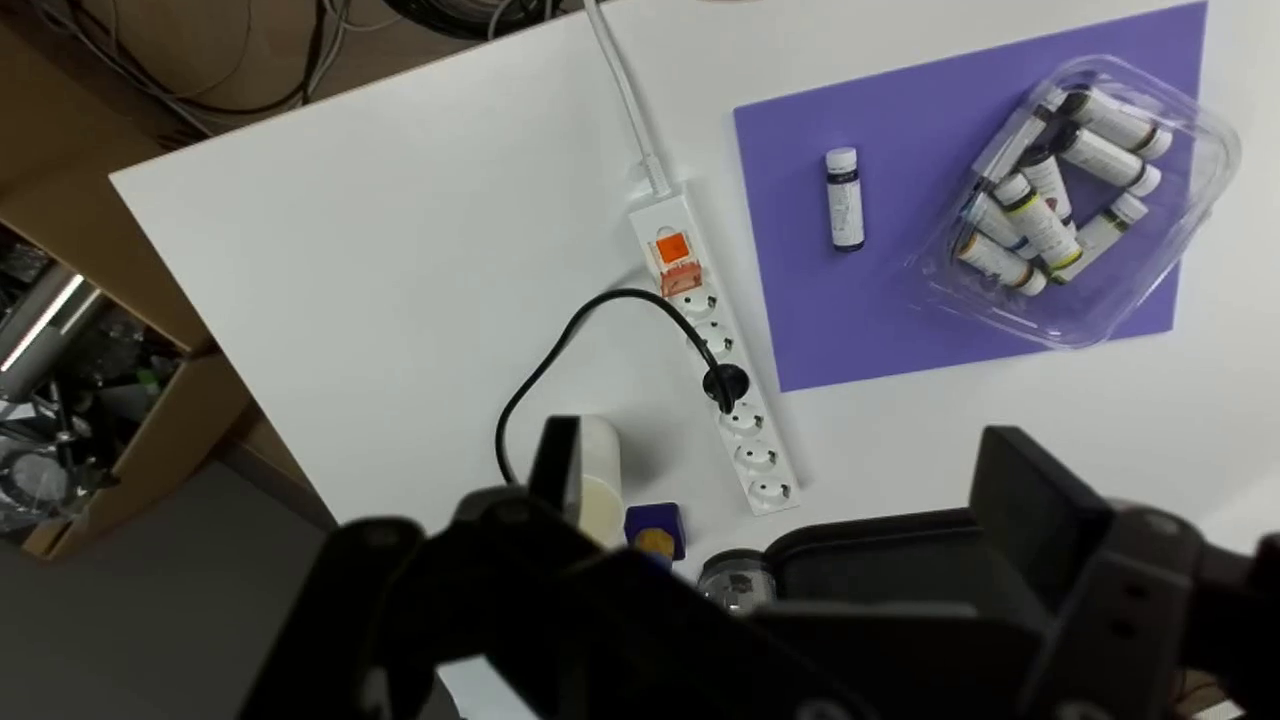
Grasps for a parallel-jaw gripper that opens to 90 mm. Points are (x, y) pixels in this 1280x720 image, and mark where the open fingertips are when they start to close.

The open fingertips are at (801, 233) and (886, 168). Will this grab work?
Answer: Yes

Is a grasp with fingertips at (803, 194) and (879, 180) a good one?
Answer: Yes

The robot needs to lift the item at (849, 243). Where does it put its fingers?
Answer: [[814, 202], [870, 191]]

